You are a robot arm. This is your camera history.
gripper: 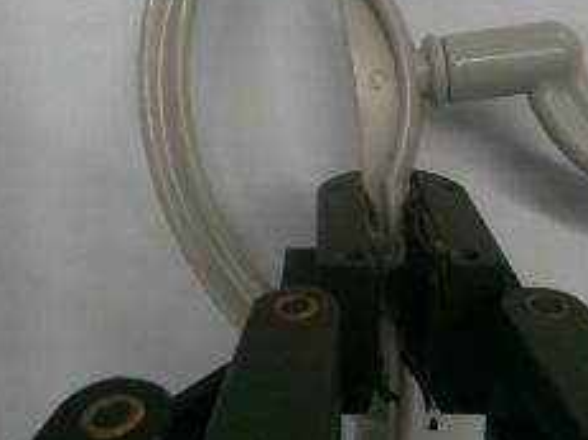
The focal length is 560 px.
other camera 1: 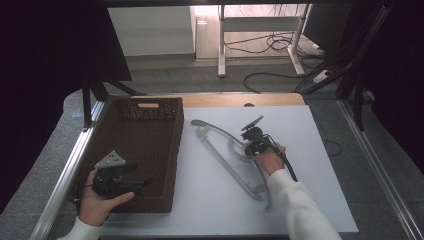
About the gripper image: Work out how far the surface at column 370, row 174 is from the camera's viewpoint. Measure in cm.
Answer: around 9.1 cm
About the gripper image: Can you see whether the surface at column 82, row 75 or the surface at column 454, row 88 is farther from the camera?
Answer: the surface at column 82, row 75
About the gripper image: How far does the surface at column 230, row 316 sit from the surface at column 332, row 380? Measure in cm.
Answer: around 3.9 cm
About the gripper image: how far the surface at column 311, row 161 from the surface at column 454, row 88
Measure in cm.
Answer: around 3.3 cm
